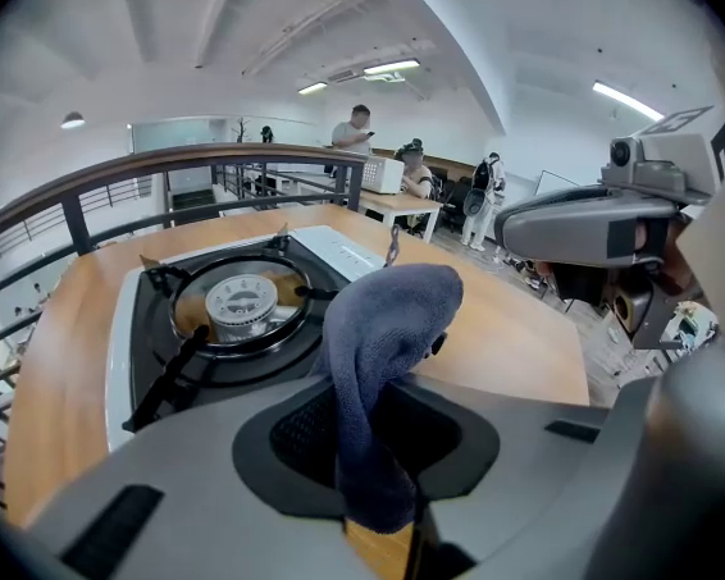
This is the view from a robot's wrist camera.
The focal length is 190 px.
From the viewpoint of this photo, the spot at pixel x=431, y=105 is 319.2 cm away.
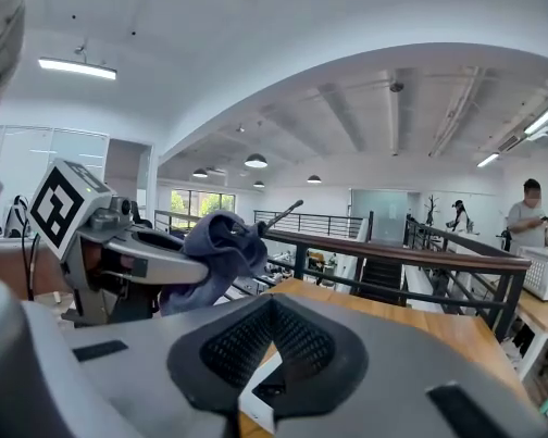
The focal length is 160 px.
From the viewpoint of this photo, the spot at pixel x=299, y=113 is 364.5 cm away.
